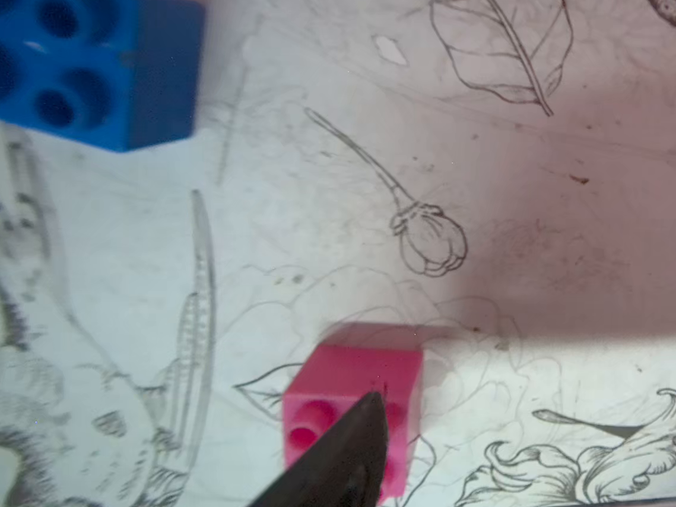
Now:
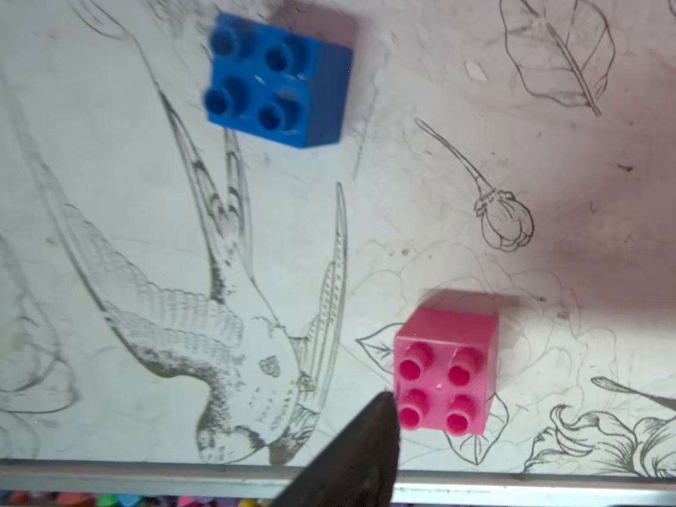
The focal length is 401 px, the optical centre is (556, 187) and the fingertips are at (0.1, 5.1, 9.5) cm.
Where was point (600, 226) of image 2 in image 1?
[548, 246]
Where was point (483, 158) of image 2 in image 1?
[401, 164]
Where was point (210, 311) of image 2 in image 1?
[7, 360]
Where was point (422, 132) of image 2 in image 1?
[316, 126]
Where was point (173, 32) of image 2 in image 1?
out of view
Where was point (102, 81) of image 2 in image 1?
out of view
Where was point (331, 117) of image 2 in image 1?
[176, 101]
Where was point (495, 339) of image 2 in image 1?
[419, 377]
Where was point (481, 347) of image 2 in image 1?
[402, 386]
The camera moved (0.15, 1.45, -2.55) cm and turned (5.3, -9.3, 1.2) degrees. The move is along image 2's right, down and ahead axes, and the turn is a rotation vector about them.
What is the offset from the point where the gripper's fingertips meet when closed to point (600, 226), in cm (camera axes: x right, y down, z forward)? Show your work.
Same point in image 1: (548, 246)
Lens distortion: small
Without the rotation = (548, 246) rotated by (-5.3, 9.3, -1.2) degrees = (616, 285)
Disparity in y = 285 − 226 = 59 px
Pixels from centre = 285 − 187 = 98 px
Depth = (focal length × move down − pixels from centre × move ahead) / disparity = (401 × 1.45 − 98 × (-2.55)) / 59 = (581.45 − (-249.9)) / 59 = 831.35 / 59 = 14.1 cm
Right of the camera = (x − centre x) × depth / focal length = (600 − 556) × 14.1 / 401 = 1.5 cm
Down from the camera = (y − centre y) × depth / focal length = (226 − 187) × 14.1 / 401 = 1.4 cm
From the fingertips = (right, down, depth) − fingertips = (1.5, 1.4, 14.1) − (0.1, 5.1, 9.5) = (1.4, -3.7, 4.6) cm
Between the fingers? no
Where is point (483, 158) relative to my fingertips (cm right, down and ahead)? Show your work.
Same point in image 1: (401, 164)
Lens distortion: small
Without the rotation = (401, 164) rotated by (-5.3, 9.3, -1.2) degrees = (472, 204)
Disparity in y = 204 − 158 = 46 px
Pixels from centre = 204 − 187 = 17 px
Depth = (focal length × move down − pixels from centre × move ahead) / disparity = (401 × 1.45 − 17 × (-2.55)) / 46 = (581.45 − (-43.35)) / 46 = 624.8 / 46 = 13.6 cm
Right of the camera = (x − centre x) × depth / focal length = (483 − 556) × 13.6 / 401 = -2.5 cm
Down from the camera = (y − centre y) × depth / focal length = (158 − 187) × 13.6 / 401 = -1.0 cm
From the fingertips = (right, down, depth) − fingertips = (-2.5, -1.0, 13.6) − (0.1, 5.1, 9.5) = (-2.6, -6.1, 4.1) cm
Between the fingers? no
